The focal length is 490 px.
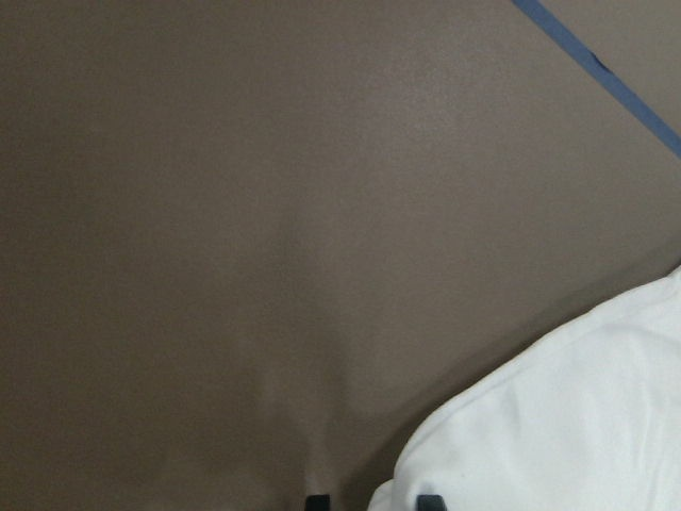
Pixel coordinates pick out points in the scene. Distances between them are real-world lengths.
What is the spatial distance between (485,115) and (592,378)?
0.398 feet

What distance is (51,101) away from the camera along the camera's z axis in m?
0.133

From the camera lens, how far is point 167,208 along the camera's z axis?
0.145 metres

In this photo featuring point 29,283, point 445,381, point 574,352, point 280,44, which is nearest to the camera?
point 29,283

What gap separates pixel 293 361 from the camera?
0.160 meters

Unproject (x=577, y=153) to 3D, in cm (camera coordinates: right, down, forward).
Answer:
(10.5, -4.6, 21.9)

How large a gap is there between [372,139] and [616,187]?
0.423 feet

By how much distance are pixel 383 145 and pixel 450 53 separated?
50 millimetres

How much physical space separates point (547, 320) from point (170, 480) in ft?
0.508

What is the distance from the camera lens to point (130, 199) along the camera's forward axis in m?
0.141

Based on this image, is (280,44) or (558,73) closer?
(280,44)

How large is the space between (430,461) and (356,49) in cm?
14.6

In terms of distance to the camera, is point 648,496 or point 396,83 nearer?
point 396,83

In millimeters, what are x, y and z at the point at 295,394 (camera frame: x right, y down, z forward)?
(-15, 44, 160)

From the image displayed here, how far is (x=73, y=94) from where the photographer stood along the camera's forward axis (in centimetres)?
13.5

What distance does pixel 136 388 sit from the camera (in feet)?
0.459

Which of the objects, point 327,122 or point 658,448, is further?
point 658,448

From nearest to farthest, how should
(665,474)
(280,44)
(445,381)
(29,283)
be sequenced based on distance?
(29,283)
(280,44)
(445,381)
(665,474)

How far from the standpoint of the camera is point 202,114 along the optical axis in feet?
0.495

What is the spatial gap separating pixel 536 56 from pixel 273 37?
11.8 cm

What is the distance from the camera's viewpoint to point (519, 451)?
0.194 m

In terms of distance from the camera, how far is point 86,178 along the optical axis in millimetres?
136

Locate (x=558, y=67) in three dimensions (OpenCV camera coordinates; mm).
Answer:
(95, -84, 217)
